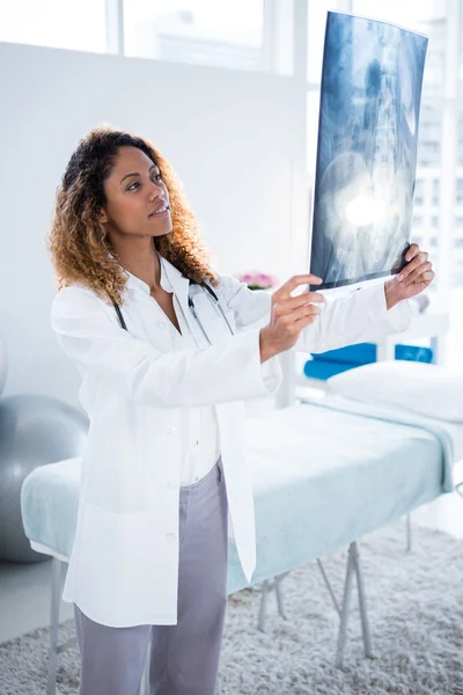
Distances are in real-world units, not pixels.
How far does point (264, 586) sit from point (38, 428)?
978mm

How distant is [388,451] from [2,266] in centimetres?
177

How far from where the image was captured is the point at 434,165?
18.0ft

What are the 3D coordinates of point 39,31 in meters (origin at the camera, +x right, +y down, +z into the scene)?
(-0.80, -1.33, 3.61)

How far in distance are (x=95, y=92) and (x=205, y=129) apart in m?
0.63

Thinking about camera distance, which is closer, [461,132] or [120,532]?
[120,532]

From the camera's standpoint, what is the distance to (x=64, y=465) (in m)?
2.02

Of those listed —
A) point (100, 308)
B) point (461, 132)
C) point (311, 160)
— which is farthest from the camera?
point (461, 132)

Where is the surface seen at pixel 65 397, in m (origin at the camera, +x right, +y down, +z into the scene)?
(-0.68, 0.21, 3.54)

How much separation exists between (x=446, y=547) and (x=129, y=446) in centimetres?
200

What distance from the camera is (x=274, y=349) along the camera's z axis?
1265 millimetres

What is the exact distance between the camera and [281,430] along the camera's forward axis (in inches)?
93.1

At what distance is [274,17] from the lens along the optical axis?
443cm

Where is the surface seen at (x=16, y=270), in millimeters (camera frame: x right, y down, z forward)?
(-829, -297, 3316)

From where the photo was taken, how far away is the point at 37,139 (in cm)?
334

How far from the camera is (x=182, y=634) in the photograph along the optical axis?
161cm

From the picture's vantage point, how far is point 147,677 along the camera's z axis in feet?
5.51

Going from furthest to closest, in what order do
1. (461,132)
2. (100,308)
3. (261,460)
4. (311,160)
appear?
(461,132) → (311,160) → (261,460) → (100,308)

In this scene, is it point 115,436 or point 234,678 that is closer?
point 115,436

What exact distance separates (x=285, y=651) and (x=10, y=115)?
2.16m

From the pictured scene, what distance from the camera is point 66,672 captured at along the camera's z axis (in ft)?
7.52

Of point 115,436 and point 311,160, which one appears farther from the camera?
point 311,160

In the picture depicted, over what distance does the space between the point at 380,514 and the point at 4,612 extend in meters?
1.30
